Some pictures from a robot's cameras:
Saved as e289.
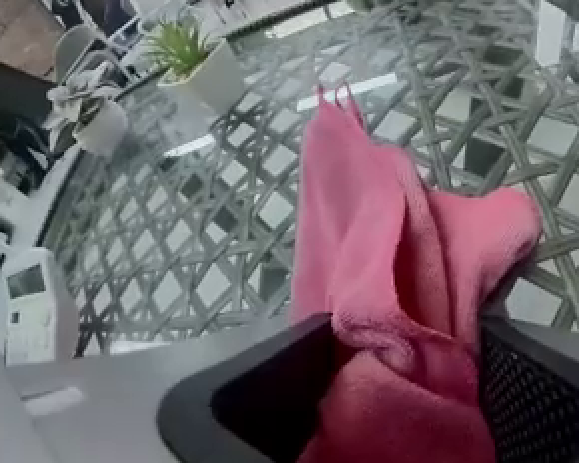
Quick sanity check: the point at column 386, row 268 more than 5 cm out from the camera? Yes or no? Yes
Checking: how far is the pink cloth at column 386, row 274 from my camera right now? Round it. 10 cm
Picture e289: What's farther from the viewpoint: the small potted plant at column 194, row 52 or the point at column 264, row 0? The point at column 264, row 0
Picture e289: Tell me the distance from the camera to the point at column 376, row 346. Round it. 9 cm
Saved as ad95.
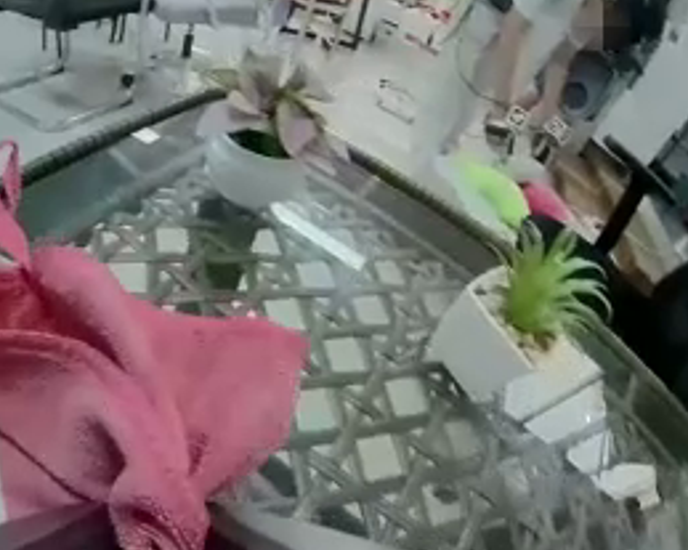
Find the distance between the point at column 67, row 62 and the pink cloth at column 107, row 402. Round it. 220 cm
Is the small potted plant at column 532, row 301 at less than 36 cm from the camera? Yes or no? Yes
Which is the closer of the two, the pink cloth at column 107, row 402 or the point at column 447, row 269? The pink cloth at column 107, row 402
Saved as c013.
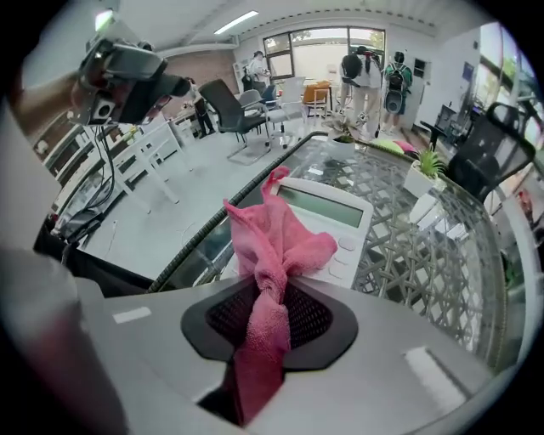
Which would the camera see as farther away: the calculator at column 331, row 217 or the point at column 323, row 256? The calculator at column 331, row 217
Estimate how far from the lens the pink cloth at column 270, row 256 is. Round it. 10 cm
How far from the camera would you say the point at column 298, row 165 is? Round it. 26 cm
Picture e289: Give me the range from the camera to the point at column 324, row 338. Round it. 10 cm
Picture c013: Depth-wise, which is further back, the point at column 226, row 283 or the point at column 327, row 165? The point at column 327, row 165
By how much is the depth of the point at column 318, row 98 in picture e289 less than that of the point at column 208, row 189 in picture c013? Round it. 114 cm
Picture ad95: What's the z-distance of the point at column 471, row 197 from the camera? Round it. 143 cm
